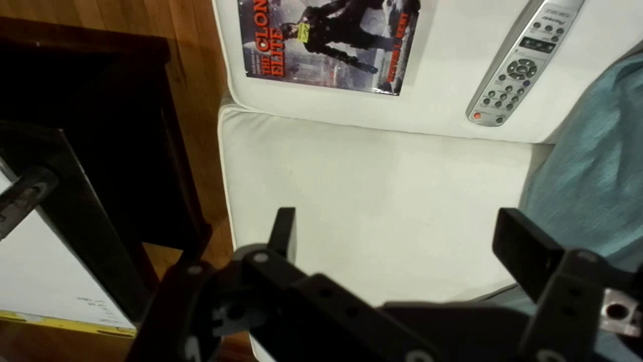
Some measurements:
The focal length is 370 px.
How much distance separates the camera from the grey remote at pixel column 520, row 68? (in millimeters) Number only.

382

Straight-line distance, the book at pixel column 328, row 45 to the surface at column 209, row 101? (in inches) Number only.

31.0

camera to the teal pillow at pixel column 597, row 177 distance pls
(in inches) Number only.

15.5

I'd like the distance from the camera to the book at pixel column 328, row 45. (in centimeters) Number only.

37.3

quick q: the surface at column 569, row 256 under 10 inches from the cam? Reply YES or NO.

YES

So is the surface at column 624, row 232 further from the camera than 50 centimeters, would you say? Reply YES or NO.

NO

